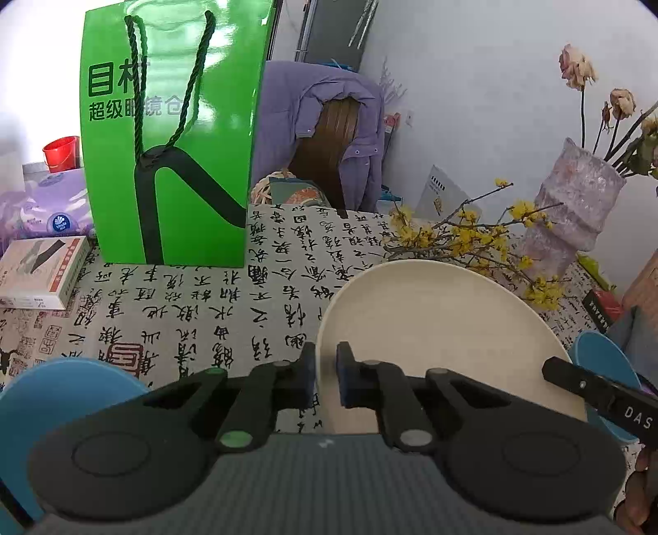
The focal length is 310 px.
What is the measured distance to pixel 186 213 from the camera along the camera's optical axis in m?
0.269

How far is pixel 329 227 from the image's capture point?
0.415m

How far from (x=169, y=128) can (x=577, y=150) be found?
51.9 cm

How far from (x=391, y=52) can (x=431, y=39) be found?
1.762 feet

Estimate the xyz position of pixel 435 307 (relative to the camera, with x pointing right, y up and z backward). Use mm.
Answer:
(81, -25, -220)

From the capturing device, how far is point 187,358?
22.8 centimetres

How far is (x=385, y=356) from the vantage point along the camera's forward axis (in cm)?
19.3

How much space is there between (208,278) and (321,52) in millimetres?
2713

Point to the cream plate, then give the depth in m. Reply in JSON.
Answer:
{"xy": [443, 329], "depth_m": 0.215}

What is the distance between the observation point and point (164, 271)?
292 millimetres

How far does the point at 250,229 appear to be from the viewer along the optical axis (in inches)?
14.77

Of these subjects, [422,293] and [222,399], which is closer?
[222,399]

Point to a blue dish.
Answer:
[61,395]

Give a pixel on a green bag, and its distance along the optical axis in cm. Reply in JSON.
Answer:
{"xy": [173, 136], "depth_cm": 20.1}

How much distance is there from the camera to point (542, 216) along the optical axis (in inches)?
11.20

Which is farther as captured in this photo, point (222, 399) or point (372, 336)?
point (372, 336)

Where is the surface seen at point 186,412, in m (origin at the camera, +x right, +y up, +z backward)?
(-0.034, -0.034, -0.064)

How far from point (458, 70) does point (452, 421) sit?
1551mm

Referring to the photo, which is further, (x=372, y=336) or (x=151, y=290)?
(x=151, y=290)

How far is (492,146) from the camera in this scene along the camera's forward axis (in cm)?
98.2

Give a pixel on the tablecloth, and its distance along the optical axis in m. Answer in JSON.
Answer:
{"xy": [230, 295], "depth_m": 0.289}
